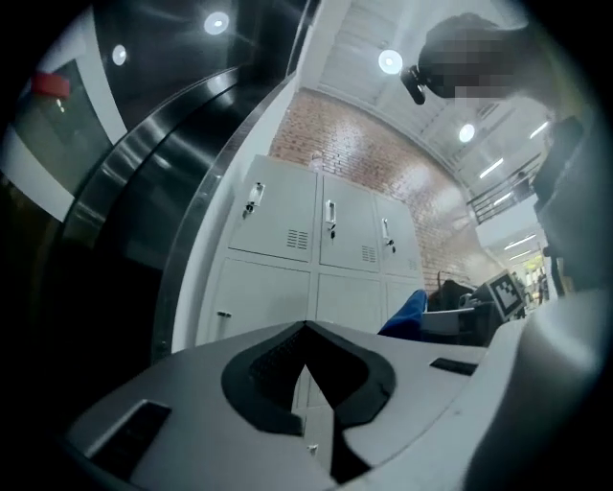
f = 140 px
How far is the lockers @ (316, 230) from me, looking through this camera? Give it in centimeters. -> roughly 50.2 centimeters
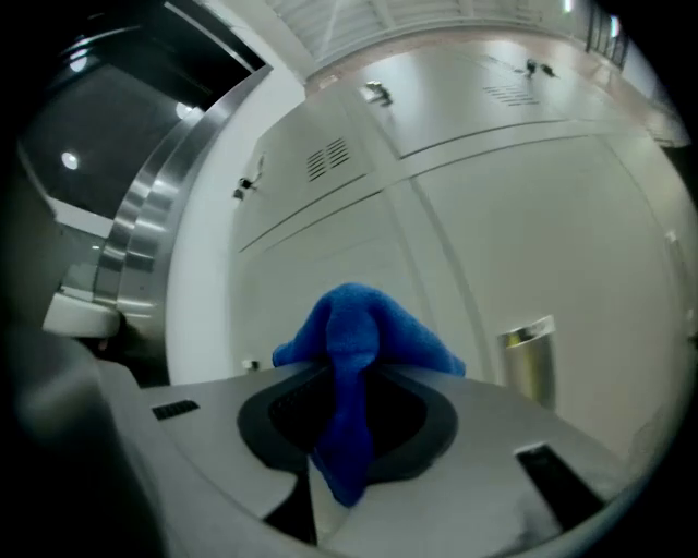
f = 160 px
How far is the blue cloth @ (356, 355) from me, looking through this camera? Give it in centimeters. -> roughly 9.0 centimeters
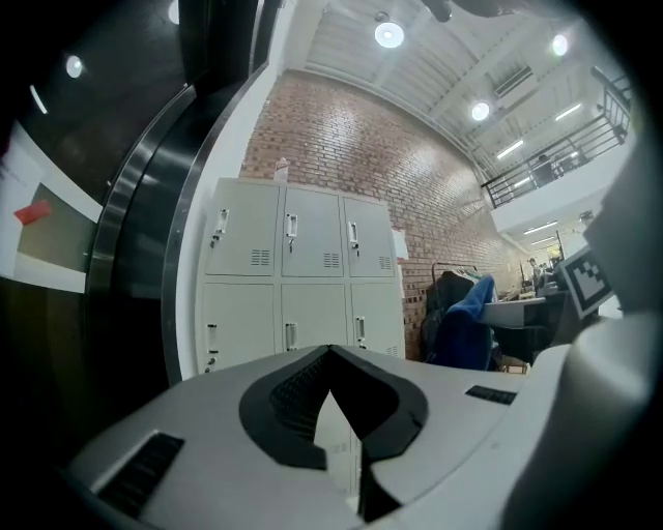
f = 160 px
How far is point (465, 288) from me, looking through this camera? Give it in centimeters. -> roughly 105.8 centimeters
